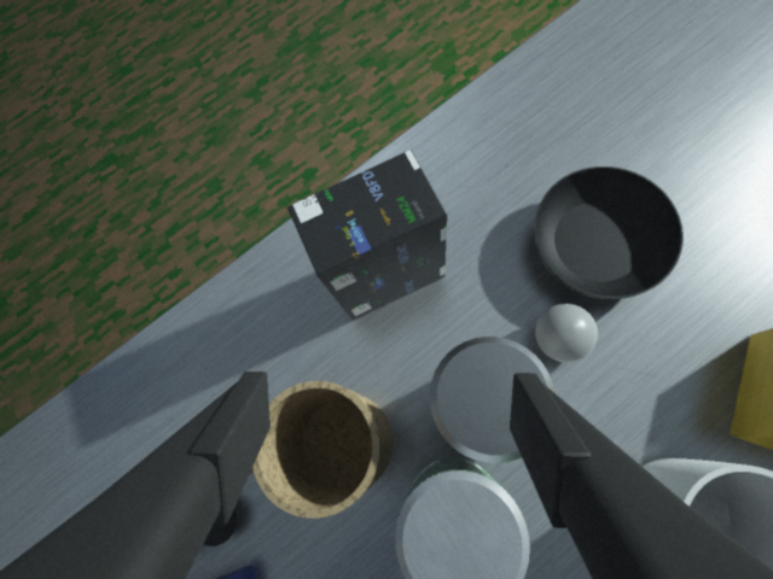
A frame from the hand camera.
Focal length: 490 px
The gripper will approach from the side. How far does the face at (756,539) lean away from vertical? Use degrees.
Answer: approx. 1°
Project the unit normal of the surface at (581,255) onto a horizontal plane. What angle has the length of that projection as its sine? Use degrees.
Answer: approx. 0°
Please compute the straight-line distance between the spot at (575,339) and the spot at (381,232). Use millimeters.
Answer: approx. 159mm
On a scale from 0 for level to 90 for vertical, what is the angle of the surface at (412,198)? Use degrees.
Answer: approx. 0°
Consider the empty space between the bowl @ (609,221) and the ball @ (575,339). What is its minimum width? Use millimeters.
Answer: approx. 11mm
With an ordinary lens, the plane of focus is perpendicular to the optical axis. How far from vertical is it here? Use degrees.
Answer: approx. 73°
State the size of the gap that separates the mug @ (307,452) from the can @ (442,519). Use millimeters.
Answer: approx. 21mm
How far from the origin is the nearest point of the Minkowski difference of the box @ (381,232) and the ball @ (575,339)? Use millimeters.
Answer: approx. 80mm
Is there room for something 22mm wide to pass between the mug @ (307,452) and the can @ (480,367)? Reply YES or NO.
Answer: YES
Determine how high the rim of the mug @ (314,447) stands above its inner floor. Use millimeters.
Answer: approx. 95mm
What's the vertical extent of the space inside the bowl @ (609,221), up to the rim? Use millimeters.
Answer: approx. 23mm
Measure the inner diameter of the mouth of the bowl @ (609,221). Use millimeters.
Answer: approx. 105mm
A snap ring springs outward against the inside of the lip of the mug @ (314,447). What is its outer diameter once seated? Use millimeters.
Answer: approx. 67mm
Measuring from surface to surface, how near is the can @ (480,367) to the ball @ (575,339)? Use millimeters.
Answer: approx. 30mm
